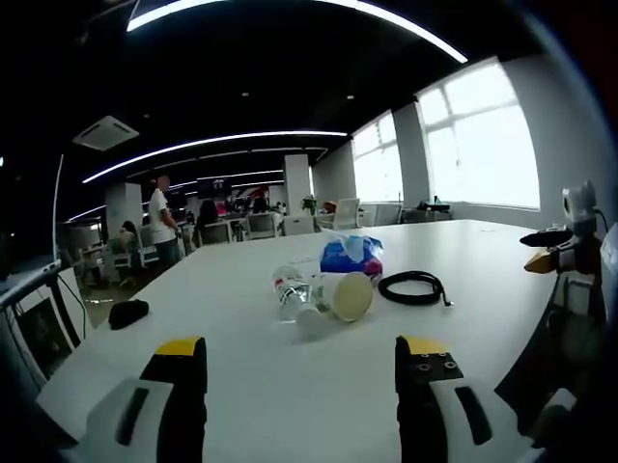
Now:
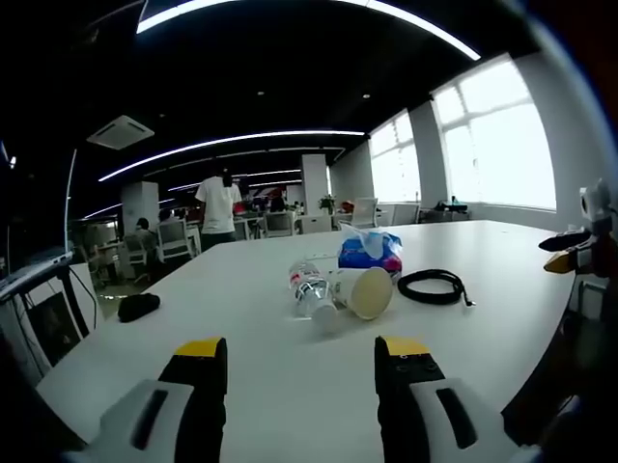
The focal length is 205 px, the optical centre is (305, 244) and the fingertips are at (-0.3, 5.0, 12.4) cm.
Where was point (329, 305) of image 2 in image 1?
[312, 309]
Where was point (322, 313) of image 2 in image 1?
[305, 317]
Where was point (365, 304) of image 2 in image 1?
[347, 307]
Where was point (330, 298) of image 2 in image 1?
[313, 302]
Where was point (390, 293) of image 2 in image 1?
[371, 296]
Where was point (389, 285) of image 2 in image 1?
[369, 288]
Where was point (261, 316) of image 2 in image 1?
[246, 320]
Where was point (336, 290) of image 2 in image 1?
[319, 294]
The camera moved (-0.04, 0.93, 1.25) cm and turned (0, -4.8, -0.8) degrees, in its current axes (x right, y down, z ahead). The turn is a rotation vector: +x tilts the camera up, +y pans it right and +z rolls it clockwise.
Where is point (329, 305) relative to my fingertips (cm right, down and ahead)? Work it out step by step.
Match in image 1: (312, 309)
Lens distortion: small
Without the rotation = (312, 309) rotated by (0, 4.8, 0.8) degrees = (328, 310)
Disparity in y = 310 - 305 = 5 px, too small to triangulate
Depth: about 23.8 cm
Right of the camera: about 2.9 cm
Down from the camera: about 7.3 cm
From the fingertips = (right, down, depth) - fingertips = (2.9, 7.3, 23.8) - (-0.3, 5.0, 12.4) = (3.2, 2.3, 11.4) cm
Between the fingers? no
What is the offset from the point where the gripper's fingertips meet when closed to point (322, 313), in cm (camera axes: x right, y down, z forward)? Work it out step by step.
Match in image 1: (305, 317)
Lens distortion: small
Without the rotation = (305, 317) rotated by (0, 4.8, 0.8) degrees = (321, 317)
Disparity in y = 317 - 313 = 4 px, too small to triangulate
Depth: about 23.7 cm
Right of the camera: about 2.0 cm
Down from the camera: about 8.4 cm
From the fingertips = (right, down, depth) - fingertips = (2.0, 8.4, 23.7) - (-0.3, 5.0, 12.4) = (2.3, 3.4, 11.3) cm
Between the fingers? no
